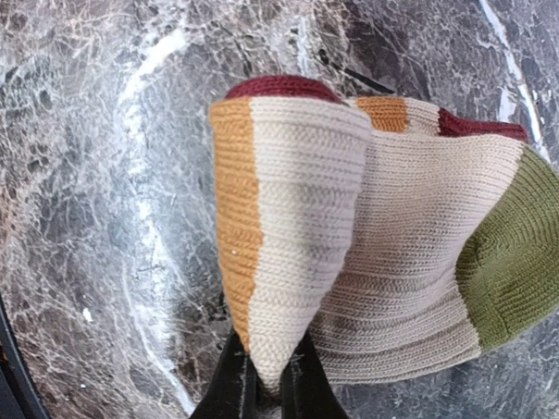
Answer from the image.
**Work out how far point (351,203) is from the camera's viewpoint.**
It's 2.6 inches away.

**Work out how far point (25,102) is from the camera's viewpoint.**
It's 3.2 inches away.

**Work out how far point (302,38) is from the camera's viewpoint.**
It's 3.5 inches away.

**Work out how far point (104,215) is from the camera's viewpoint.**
It's 3.5 inches away.

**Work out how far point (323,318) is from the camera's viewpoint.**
It's 3.3 inches away.

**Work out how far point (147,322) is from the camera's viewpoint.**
It's 3.7 inches away.

